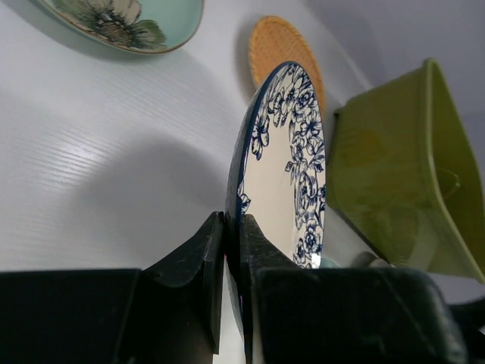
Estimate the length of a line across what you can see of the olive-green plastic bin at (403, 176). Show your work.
Real size ≈ 34.6 cm
Opposite edges: (367, 92), (436, 272)
Size in pixels = √((436 - 367)² + (272 - 92)²) = 193 px
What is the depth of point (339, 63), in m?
0.604
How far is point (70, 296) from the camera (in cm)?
3.2
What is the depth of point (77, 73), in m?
0.236
